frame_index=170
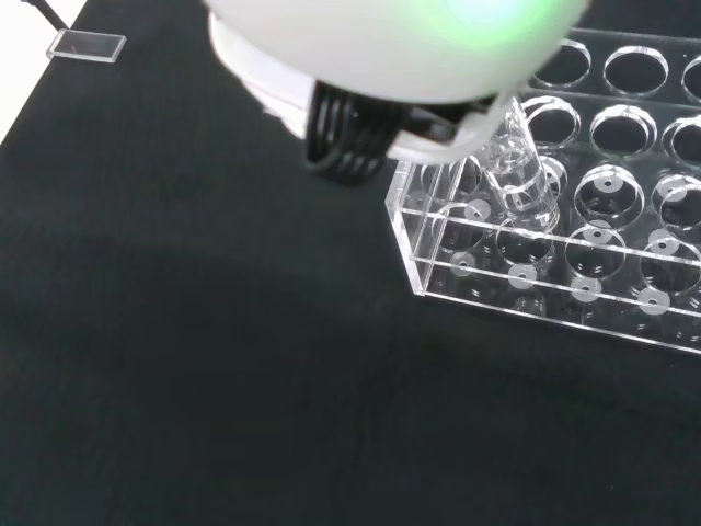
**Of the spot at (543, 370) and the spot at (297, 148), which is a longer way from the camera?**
the spot at (297, 148)

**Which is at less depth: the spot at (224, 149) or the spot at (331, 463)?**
the spot at (331, 463)

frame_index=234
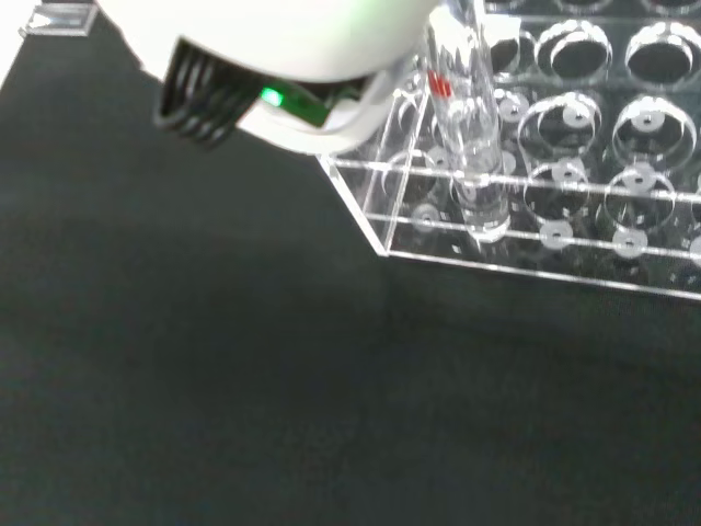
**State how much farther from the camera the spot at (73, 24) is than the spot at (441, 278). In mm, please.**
109 millimetres

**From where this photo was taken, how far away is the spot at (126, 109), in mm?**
325 millimetres

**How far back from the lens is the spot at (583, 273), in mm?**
235 millimetres

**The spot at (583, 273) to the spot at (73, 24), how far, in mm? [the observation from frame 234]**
291 millimetres

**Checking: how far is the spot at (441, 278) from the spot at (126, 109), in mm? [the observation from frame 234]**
180 millimetres

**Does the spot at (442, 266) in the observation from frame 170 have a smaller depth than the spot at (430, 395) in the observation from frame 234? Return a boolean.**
false

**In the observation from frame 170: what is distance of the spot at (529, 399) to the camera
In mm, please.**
249 millimetres

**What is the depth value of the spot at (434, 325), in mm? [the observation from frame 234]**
244 millimetres

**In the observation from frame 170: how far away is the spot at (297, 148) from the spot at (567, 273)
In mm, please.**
139 millimetres

